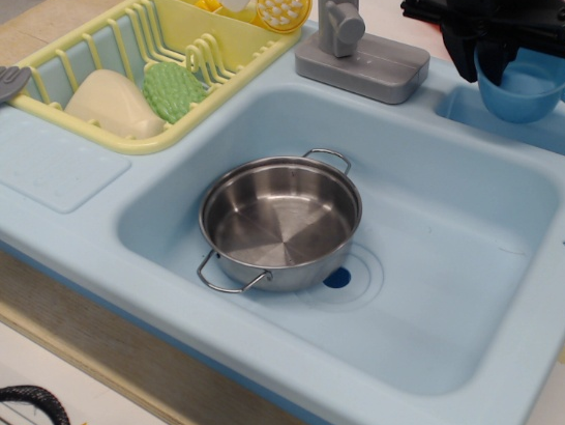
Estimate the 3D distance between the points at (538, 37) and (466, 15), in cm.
4.1
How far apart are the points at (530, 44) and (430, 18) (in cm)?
6.0
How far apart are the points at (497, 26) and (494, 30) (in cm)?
0.3
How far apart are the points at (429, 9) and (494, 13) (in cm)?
5.1
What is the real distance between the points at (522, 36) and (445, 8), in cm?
4.4
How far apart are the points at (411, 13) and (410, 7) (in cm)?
0.5
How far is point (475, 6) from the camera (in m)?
0.326
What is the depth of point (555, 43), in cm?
33.1
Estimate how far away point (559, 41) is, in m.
0.330
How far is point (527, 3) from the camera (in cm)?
32.4
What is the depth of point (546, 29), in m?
0.335
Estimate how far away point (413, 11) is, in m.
0.371
